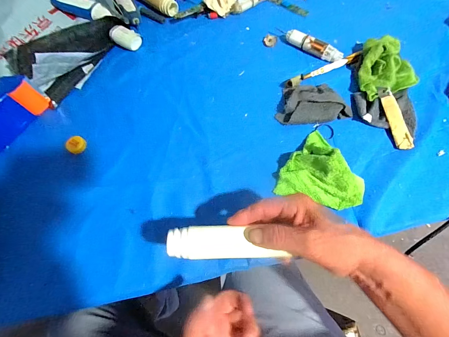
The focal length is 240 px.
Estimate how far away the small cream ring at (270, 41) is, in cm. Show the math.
Endpoints: (262, 40), (277, 40)
Physical size ≈ 2.9 cm
Size in the image = 277 - 262 = 15 px
Distance = focal length * physical size / size in the image = 240 * 2.9 / 15 = 46.4 cm
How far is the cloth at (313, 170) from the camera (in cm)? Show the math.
Endpoints: (279, 169), (365, 190)
Physical size ≈ 12.7 cm
Size in the image = sqrt((365 - 279)^2 + (190 - 169)^2) = 89 px
Distance = focal length * physical size / size in the image = 240 * 12.7 / 89 = 34.2 cm
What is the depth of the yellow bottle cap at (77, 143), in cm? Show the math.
Endpoints: (65, 145), (87, 144)
Physical size ≈ 3.6 cm
Size in the image = sqrt((87 - 65)^2 + (145 - 144)^2) = 22 px
Distance = focal length * physical size / size in the image = 240 * 3.6 / 22 = 39.3 cm
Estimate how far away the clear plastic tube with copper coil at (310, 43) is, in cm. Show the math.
Endpoints: (285, 33), (342, 58)
Physical size ≈ 11.6 cm
Size in the image = sqrt((342 - 285)^2 + (58 - 33)^2) = 62 px
Distance = focal length * physical size / size in the image = 240 * 11.6 / 62 = 44.9 cm
